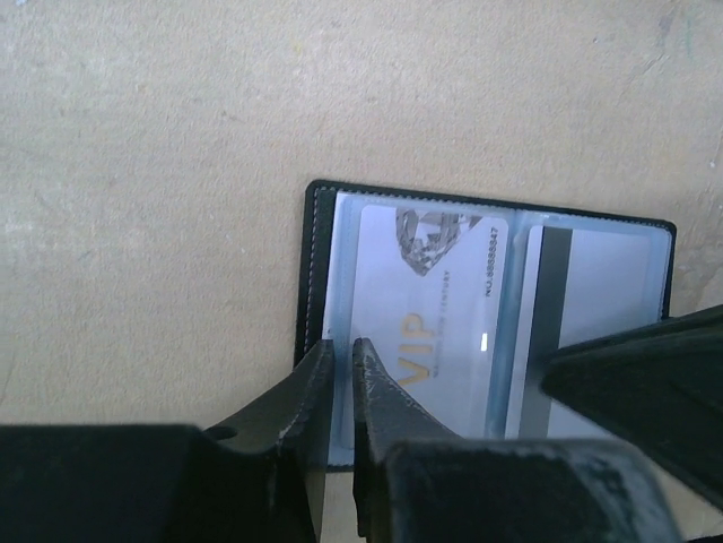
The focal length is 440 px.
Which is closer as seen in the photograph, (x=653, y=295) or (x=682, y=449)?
(x=682, y=449)

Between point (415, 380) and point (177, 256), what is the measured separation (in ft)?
0.30

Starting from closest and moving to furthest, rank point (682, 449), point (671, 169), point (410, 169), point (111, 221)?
point (682, 449) < point (111, 221) < point (410, 169) < point (671, 169)

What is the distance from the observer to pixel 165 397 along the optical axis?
0.478ft

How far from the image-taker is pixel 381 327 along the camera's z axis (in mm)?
152

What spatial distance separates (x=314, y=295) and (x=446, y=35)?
0.356 feet

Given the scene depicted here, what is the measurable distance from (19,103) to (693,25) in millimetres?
262

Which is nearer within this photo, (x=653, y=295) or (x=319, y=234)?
(x=319, y=234)

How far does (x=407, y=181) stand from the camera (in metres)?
0.16

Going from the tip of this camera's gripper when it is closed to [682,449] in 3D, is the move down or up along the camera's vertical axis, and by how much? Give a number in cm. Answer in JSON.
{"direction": "down", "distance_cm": 2.3}

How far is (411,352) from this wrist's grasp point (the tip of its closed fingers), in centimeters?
2.5

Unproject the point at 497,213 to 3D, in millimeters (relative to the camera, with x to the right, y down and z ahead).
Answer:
(48, -23, 161)

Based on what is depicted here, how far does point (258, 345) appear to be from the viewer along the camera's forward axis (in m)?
0.15

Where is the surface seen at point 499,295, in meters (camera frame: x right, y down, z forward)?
(0.049, 0.007, 0.161)

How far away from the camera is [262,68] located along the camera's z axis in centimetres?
14.8

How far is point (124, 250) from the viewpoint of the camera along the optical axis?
140 mm

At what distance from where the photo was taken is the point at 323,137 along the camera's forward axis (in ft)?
0.51

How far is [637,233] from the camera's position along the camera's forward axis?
0.17 meters

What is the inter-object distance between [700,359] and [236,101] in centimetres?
15.6

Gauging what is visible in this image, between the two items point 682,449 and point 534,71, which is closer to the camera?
point 682,449

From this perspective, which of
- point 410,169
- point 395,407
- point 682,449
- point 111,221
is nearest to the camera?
point 395,407

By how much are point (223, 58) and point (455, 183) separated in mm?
92

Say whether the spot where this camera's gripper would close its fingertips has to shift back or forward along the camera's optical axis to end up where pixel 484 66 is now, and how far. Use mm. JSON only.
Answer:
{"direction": "forward", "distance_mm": 20}

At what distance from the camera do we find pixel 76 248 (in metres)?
0.14

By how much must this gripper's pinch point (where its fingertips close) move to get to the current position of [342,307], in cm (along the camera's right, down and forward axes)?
(0.0, -1.4, 0.1)

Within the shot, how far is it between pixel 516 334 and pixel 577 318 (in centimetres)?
2.6

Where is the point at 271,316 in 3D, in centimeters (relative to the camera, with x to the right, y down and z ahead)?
(-3.3, 1.4, 15.3)
